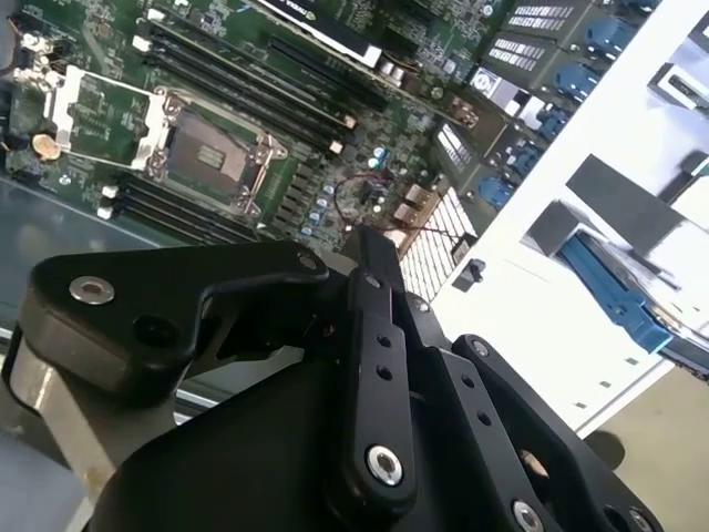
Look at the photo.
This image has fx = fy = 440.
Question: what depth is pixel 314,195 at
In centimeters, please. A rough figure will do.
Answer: 35 centimeters

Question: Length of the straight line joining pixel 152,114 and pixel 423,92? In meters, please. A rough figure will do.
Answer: 0.20 meters

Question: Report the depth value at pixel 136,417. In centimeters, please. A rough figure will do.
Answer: 7 centimeters

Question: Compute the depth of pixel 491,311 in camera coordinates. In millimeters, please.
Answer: 441 millimeters

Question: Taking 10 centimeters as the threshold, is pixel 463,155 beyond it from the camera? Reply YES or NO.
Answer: YES

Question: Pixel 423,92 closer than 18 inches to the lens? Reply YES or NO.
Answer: YES

